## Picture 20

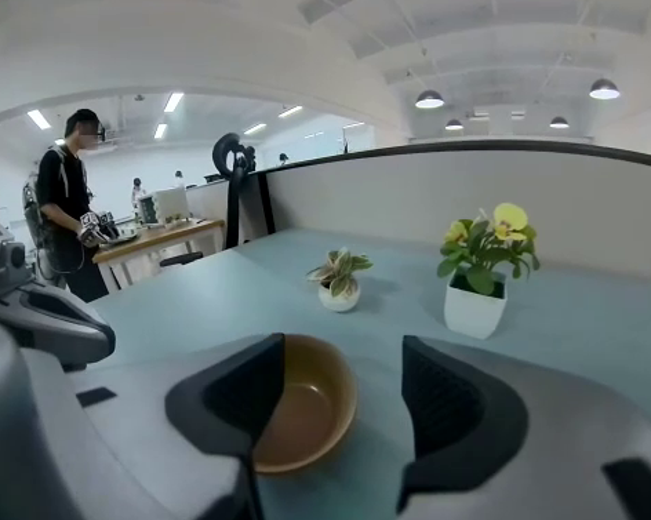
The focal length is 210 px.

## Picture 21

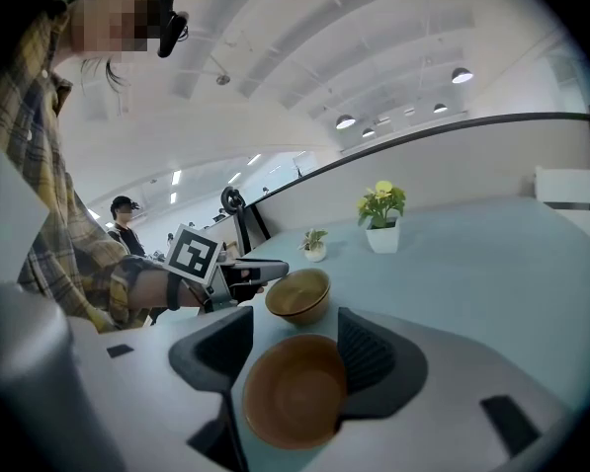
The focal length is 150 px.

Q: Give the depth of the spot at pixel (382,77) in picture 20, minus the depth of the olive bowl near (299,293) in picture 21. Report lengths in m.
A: 3.37 m
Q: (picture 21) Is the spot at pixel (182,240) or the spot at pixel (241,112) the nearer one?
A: The spot at pixel (182,240)
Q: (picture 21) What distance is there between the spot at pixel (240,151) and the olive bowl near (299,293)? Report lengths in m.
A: About 3.53 m
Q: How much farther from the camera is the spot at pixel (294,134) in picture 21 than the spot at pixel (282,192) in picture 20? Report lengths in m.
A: 3.14 m
